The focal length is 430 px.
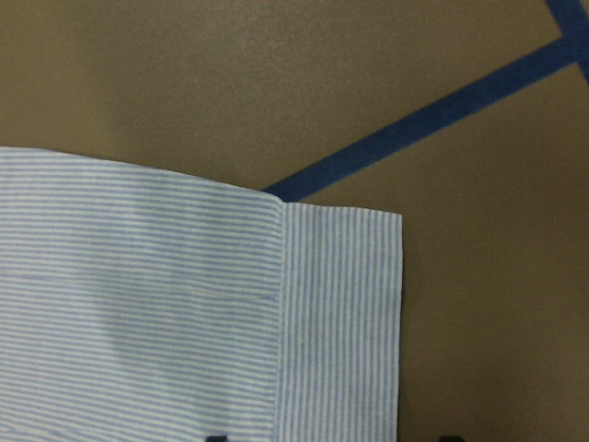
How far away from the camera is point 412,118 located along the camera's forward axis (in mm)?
156

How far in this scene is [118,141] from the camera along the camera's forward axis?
174 mm

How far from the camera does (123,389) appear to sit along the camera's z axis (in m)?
0.168

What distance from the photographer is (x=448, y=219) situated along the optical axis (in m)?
0.156

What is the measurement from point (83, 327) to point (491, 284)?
159 mm

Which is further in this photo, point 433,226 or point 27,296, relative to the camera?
point 27,296

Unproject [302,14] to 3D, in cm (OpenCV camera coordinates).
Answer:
(0.3, -7.8, 16.2)

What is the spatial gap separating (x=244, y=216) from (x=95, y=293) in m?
0.069

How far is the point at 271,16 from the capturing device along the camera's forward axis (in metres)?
0.164

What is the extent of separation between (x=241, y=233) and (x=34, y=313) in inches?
3.76

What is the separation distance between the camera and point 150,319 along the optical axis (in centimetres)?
16.9

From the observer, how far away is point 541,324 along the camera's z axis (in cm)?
15.1

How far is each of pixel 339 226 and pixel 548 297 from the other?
0.256 feet

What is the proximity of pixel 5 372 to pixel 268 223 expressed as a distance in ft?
0.430

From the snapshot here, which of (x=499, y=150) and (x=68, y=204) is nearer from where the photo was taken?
(x=499, y=150)

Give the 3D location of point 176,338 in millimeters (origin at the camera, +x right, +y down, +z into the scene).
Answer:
(-47, 46, 166)

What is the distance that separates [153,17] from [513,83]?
0.140 m

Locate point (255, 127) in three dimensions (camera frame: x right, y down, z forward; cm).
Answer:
(-1.6, -3.6, 16.5)

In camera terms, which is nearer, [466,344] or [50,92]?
[466,344]

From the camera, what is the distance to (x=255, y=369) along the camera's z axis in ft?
0.525

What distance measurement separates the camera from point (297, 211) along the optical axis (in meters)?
0.158
